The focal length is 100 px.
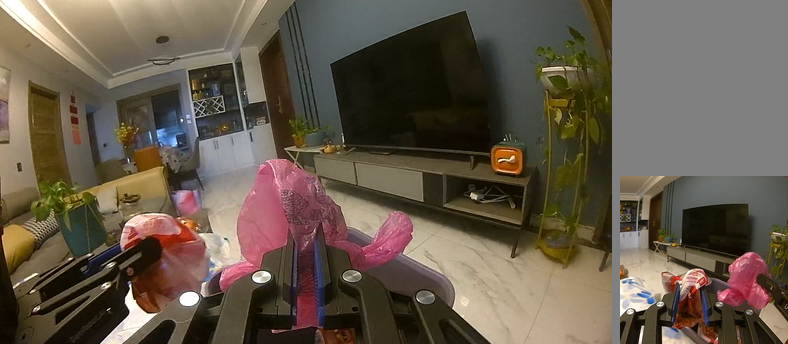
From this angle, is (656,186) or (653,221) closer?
(656,186)

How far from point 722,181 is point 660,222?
7.839ft

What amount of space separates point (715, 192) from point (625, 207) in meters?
4.07

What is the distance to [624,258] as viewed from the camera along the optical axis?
7.366 ft

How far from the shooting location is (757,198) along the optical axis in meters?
1.20

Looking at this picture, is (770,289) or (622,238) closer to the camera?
(770,289)

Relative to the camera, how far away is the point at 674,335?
0.17 meters

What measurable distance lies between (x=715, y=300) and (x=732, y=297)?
77mm

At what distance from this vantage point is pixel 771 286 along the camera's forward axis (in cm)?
11.0

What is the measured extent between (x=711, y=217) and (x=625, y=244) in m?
4.01

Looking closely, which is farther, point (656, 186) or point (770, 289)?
point (656, 186)

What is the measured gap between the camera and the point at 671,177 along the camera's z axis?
6.616ft

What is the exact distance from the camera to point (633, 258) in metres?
2.29

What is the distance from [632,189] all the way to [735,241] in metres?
4.18

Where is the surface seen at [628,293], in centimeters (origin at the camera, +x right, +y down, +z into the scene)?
(-23.7, 10.8, 24.0)

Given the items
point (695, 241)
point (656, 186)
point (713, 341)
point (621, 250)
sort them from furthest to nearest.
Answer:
point (621, 250) > point (656, 186) > point (695, 241) > point (713, 341)

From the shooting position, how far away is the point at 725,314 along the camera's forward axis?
0.07 metres

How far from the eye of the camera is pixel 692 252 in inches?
71.33

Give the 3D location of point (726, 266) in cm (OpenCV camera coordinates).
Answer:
(32.4, 8.9, 138.2)

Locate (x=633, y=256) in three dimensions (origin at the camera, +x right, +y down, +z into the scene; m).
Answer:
(-2.097, -0.118, 2.482)

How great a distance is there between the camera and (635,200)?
126.19 inches

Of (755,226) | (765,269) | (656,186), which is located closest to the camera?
(765,269)

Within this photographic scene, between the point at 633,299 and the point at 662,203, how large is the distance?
3434 mm
